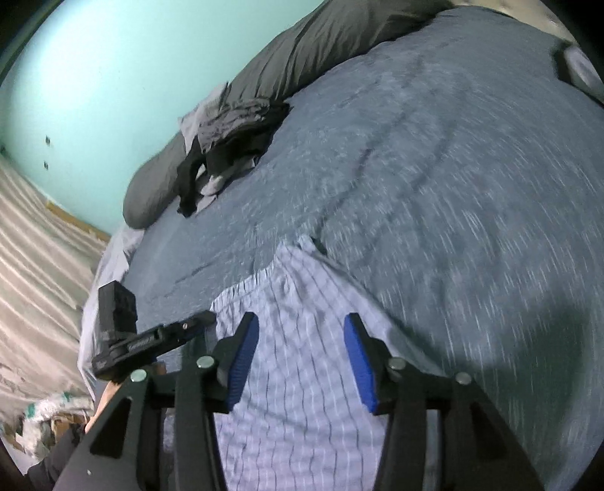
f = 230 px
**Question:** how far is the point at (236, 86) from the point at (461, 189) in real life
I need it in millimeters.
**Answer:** Approximately 901 mm

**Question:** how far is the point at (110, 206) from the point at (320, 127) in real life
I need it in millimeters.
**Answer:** Approximately 1786 mm

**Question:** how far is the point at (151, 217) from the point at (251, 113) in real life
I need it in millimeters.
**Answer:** Approximately 816 mm

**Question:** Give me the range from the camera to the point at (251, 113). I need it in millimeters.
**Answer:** Approximately 539 mm

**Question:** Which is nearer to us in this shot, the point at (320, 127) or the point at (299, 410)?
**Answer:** The point at (299, 410)

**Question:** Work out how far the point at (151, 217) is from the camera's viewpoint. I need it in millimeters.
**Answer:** Approximately 1010 mm

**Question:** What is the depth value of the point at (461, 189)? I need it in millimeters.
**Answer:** Approximately 166 mm

